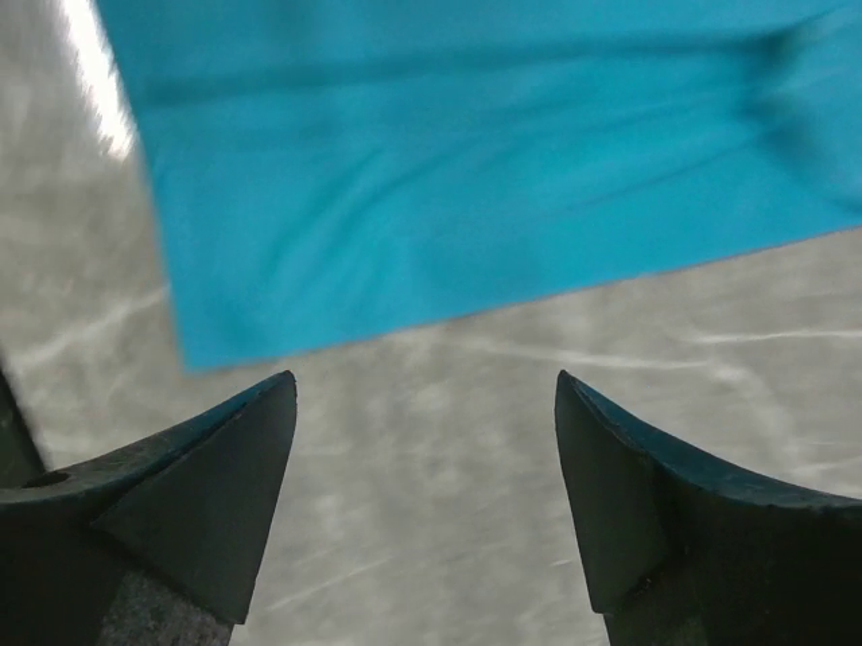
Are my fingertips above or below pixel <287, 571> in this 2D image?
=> The fingertips appear above pixel <287, 571> in the 2D image.
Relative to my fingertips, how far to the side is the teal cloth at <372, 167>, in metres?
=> From here, 0.033 m left.
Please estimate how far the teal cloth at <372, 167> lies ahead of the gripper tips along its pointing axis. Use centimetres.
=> Roughly 16.5 cm ahead of the tips.
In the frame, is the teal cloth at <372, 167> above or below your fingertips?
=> The teal cloth at <372, 167> appears above the fingertips in the frame.
